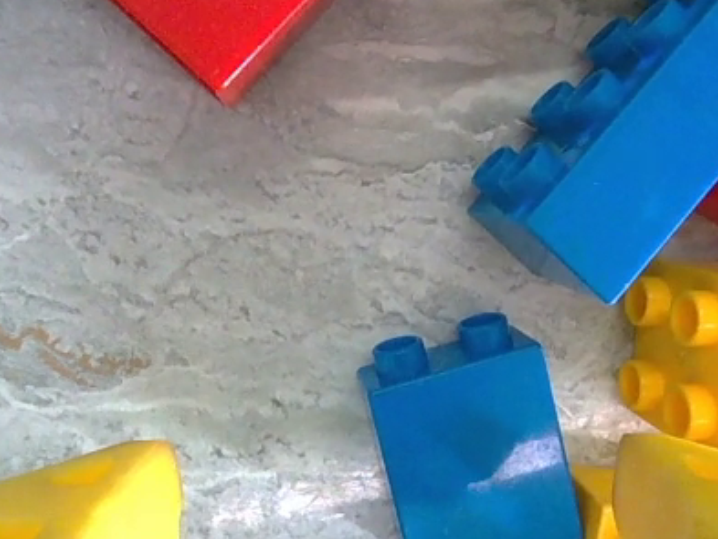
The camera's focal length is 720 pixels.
please estimate depth for the small blue brick
(in centimetres) Just the number.
13
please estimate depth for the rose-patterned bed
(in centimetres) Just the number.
No rose-patterned bed in view.
Report the point-to-point distance between point [633, 402] and point [375, 13]. (in centimetres) Just the number.
9
